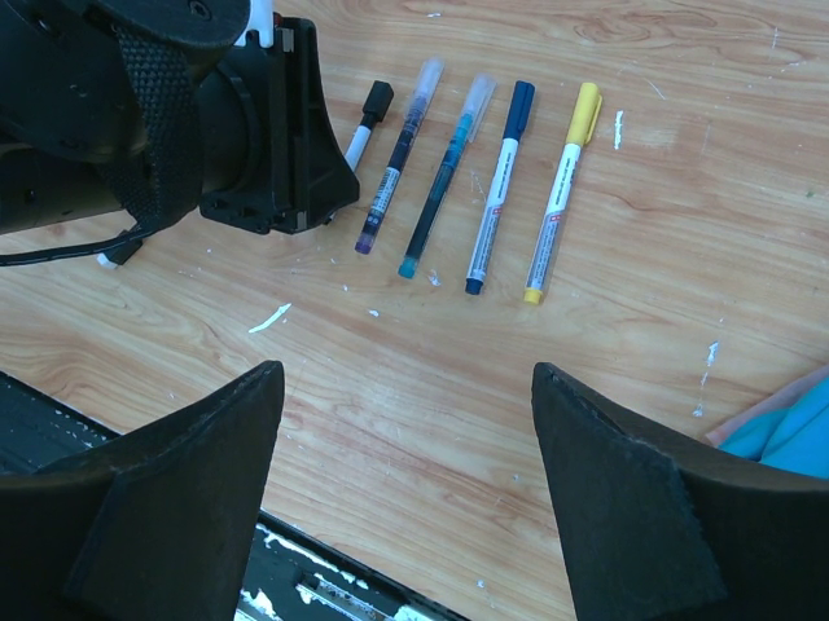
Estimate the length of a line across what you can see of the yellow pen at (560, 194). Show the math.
True size ≈ 14.0 cm
Edges: (527, 302), (594, 84)
Size in pixels = √((594 − 527)² + (302 − 84)²) = 228 px
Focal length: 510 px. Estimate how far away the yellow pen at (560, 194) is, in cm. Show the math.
Distance from the camera = focal length × true size / size in pixels = 510 × 14.0 / 228 = 31.3 cm
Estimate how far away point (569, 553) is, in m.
0.12
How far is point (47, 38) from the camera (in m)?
0.12
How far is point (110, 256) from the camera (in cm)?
35.9
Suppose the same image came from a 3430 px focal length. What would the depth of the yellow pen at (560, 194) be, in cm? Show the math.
Distance from the camera = focal length × true size / size in pixels = 3430 × 14.0 / 228 = 210.6 cm
